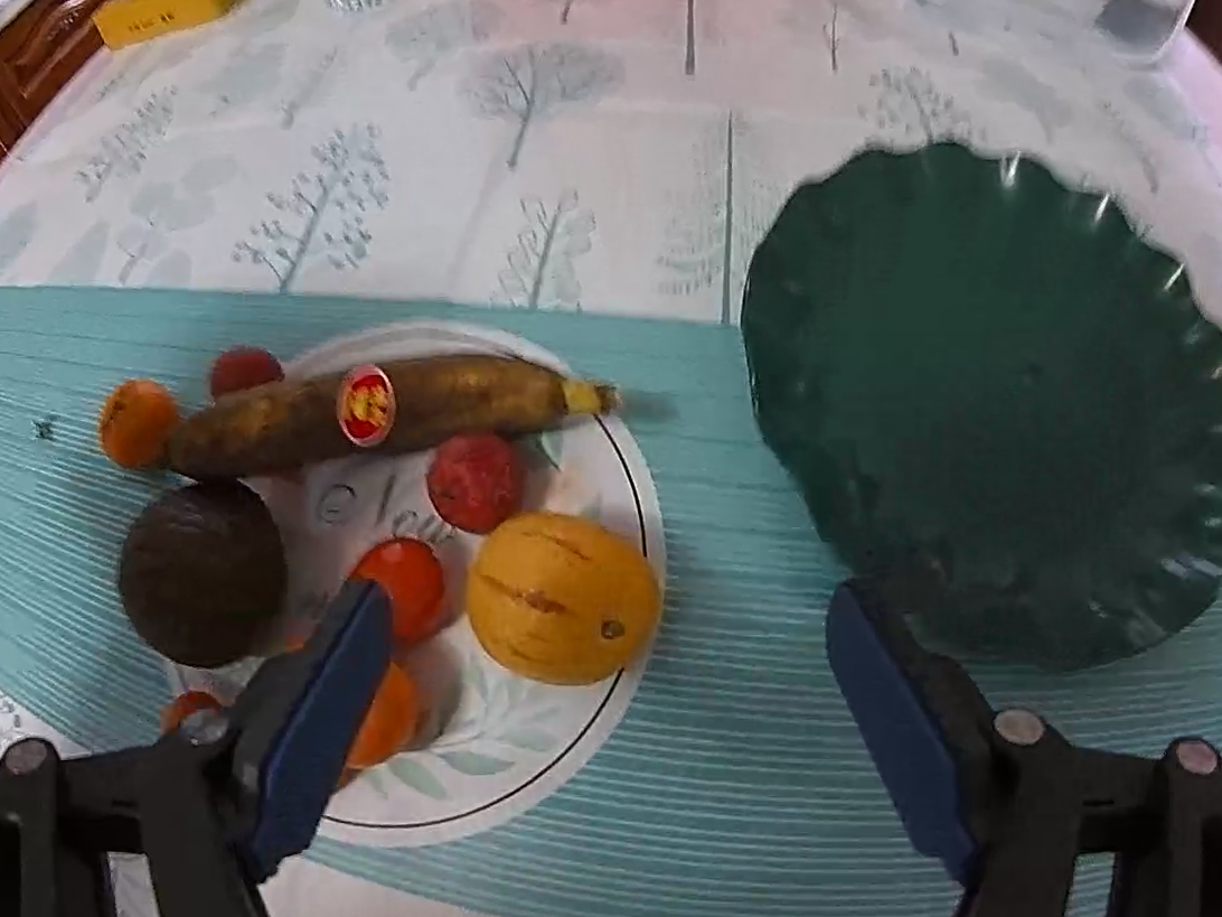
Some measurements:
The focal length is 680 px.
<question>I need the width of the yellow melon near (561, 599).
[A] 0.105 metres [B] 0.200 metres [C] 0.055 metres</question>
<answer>C</answer>
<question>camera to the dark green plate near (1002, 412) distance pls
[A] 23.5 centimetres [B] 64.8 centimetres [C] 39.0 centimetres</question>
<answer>A</answer>
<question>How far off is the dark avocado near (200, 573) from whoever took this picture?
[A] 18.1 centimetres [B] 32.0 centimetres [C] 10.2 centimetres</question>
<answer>A</answer>
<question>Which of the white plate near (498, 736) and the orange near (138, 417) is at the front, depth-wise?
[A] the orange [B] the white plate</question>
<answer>B</answer>
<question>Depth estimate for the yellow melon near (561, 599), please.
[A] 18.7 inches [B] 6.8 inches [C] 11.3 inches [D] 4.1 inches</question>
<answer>B</answer>
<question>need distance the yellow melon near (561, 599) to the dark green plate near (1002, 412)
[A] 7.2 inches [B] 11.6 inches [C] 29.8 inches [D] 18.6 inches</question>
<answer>A</answer>
